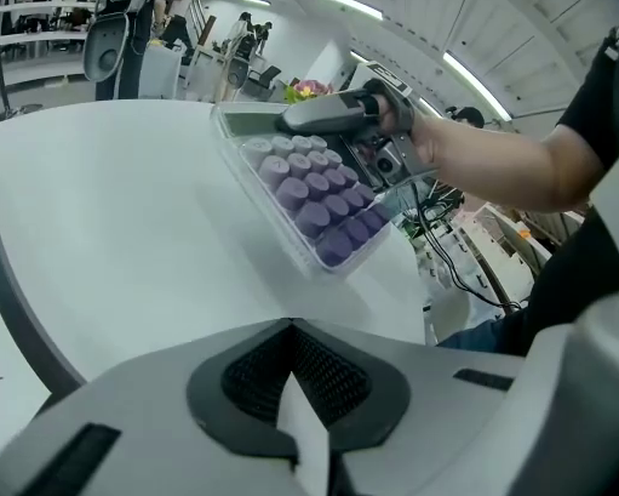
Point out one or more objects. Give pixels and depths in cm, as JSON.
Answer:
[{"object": "calculator", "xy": [313, 193], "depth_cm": 10.3}]

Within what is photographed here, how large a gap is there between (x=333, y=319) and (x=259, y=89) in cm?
547.6

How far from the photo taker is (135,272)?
0.094 metres

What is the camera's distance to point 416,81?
3170 millimetres

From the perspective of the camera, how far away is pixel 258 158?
9.6 cm

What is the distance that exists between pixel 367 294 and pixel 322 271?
0.187 m

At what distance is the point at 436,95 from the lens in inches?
124.56

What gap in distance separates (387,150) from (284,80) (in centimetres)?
549.0

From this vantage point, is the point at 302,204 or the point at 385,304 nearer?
the point at 302,204

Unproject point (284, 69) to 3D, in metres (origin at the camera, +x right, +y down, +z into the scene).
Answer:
(-0.537, -4.554, 3.395)

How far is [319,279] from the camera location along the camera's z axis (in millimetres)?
94

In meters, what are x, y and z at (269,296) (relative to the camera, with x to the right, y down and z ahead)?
(-0.035, 0.043, 0.157)

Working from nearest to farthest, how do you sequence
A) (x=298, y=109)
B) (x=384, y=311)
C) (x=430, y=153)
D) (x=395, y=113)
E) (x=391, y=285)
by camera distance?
(x=298, y=109) < (x=395, y=113) < (x=430, y=153) < (x=384, y=311) < (x=391, y=285)

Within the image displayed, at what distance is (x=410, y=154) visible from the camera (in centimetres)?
16.4

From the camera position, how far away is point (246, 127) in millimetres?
105

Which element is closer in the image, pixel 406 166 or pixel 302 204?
pixel 302 204

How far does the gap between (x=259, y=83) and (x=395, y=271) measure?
5.276m

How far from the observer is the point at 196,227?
144mm
